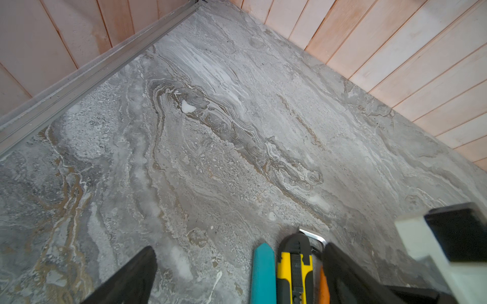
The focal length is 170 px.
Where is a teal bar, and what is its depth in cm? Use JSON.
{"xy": [262, 290], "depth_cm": 17.3}
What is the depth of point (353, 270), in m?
0.071
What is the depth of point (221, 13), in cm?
36.7
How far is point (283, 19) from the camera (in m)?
0.414
